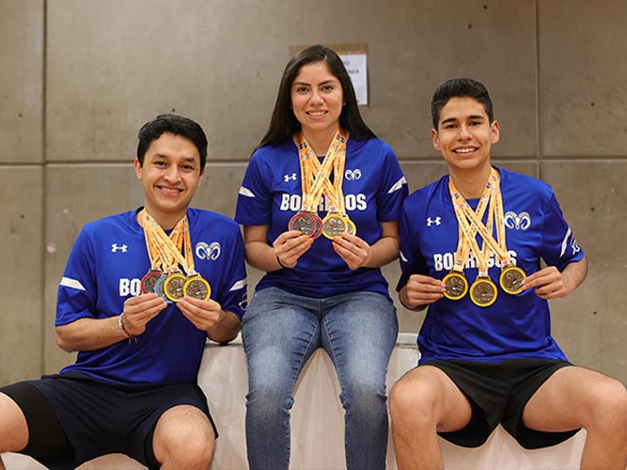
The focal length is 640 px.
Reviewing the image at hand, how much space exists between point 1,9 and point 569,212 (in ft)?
12.4

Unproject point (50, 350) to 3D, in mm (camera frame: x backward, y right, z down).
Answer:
(-4134, -1702, 745)

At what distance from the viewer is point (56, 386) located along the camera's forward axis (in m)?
2.39

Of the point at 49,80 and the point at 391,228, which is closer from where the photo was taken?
the point at 391,228

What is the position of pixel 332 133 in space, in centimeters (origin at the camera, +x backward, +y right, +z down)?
(-280, 8, -44)

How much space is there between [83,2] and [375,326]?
2.93 meters

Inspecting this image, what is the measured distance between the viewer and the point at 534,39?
385 centimetres

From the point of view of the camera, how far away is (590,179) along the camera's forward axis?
12.7 feet

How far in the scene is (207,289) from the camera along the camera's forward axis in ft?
8.19

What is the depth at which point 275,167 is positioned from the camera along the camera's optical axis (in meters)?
2.78

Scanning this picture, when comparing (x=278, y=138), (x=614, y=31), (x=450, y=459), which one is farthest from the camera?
(x=614, y=31)

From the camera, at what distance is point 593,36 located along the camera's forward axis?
151 inches

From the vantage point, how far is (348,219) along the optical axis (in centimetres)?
263

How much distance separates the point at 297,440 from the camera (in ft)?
8.60

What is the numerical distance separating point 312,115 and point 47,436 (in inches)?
63.1

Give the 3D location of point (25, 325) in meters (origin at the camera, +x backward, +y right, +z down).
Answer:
(-4.13, -1.86, 0.59)

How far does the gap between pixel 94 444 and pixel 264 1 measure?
9.14ft

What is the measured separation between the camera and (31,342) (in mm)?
4136

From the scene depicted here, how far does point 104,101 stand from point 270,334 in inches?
90.2

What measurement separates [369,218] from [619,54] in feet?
7.35

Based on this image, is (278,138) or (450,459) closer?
(450,459)

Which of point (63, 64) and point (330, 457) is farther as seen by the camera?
point (63, 64)

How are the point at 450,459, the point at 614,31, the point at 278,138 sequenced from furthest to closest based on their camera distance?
the point at 614,31 > the point at 278,138 > the point at 450,459
